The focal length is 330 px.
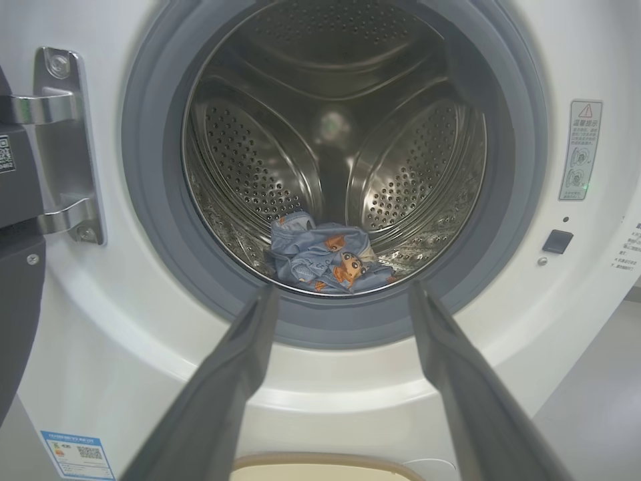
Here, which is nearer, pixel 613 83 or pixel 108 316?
pixel 613 83

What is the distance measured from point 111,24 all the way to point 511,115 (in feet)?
0.906

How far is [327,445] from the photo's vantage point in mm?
388

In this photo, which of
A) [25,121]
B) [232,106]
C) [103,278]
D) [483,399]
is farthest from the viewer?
[232,106]

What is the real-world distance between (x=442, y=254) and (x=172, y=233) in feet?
0.874

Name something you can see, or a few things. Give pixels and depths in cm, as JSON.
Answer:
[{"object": "drum", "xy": [246, 160], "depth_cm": 62.2}]

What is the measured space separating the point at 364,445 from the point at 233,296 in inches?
10.16

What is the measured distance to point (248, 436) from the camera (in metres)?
0.375

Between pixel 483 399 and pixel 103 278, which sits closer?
pixel 483 399

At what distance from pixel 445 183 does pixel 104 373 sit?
22.88 inches

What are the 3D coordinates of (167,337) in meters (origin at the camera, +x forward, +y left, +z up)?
(0.329, 0.150, -0.097)

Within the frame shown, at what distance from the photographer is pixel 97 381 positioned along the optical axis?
0.334 m

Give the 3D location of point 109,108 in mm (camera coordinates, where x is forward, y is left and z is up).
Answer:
(238, 144, 91)

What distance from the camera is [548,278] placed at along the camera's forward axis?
29.5 centimetres

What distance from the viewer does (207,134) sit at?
0.608 m

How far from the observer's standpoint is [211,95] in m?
0.575

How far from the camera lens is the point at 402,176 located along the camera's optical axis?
60.6 cm

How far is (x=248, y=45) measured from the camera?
53.2cm
